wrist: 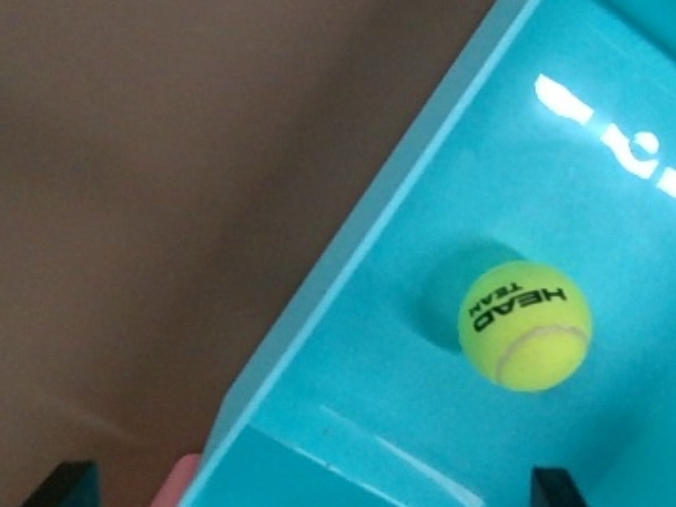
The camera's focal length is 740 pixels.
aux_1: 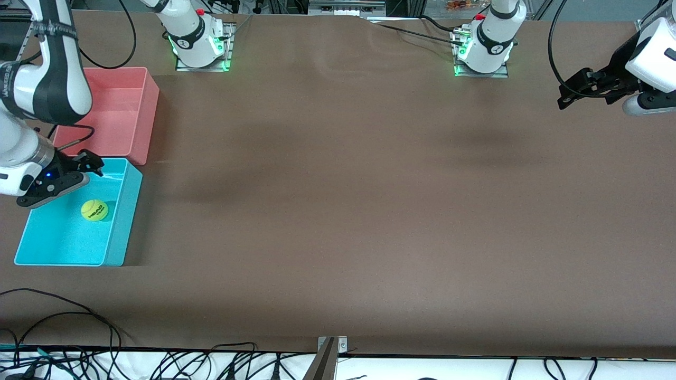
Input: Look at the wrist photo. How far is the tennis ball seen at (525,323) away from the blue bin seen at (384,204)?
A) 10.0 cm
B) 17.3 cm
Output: A
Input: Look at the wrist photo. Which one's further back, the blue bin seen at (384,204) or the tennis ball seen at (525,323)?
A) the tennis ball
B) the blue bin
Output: A
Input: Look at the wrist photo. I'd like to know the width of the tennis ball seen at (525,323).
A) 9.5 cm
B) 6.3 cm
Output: B
